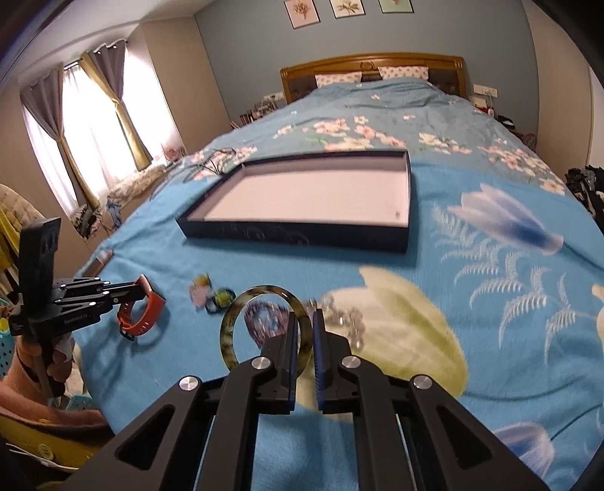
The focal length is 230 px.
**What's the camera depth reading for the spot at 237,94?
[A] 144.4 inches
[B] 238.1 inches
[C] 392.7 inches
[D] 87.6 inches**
D

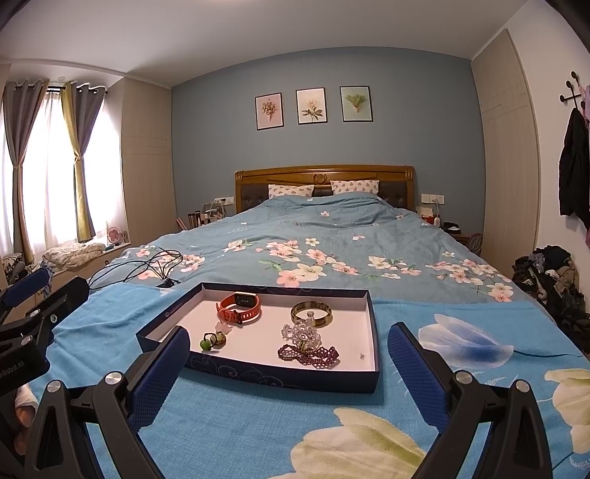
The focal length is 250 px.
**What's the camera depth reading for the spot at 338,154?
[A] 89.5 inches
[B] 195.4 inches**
A

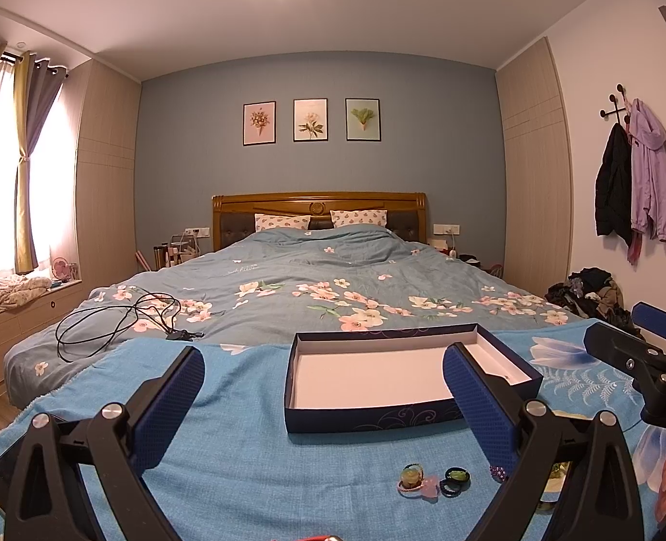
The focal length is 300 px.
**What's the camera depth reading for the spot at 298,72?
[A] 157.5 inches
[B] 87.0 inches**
B

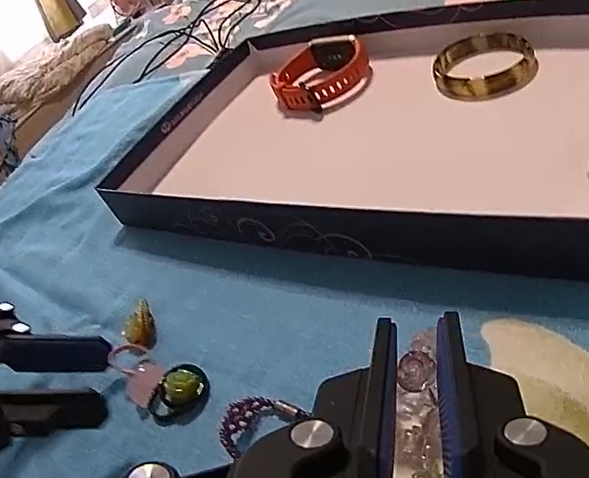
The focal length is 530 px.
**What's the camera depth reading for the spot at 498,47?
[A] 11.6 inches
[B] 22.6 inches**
A

